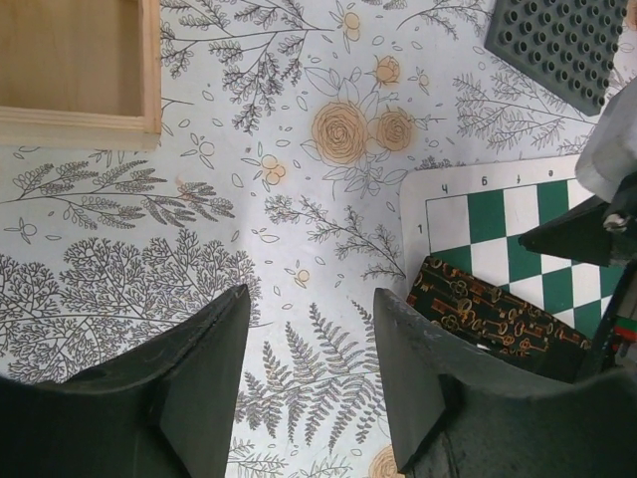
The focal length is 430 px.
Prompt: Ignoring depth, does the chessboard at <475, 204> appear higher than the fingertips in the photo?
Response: yes

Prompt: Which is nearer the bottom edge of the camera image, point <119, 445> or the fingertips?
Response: point <119, 445>

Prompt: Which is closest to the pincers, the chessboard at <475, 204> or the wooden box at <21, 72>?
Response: the wooden box

